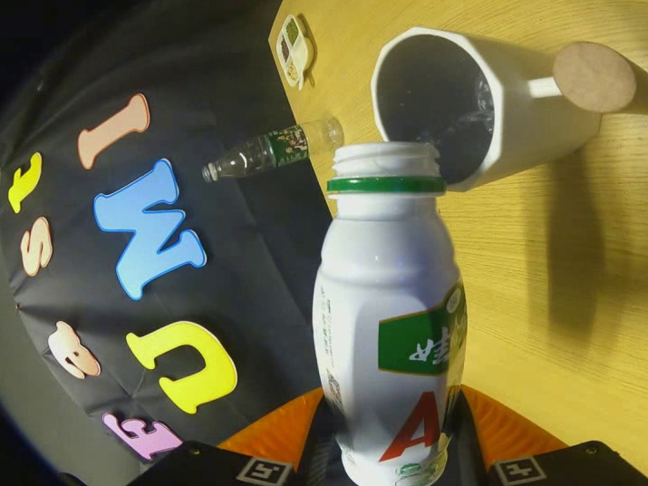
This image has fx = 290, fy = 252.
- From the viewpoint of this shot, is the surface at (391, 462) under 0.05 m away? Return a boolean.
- false
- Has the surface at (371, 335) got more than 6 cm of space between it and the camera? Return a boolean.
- true
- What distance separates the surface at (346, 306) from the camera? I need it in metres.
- 0.085 m
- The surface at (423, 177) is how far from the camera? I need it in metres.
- 0.084 m
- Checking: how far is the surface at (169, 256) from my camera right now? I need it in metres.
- 0.725 m
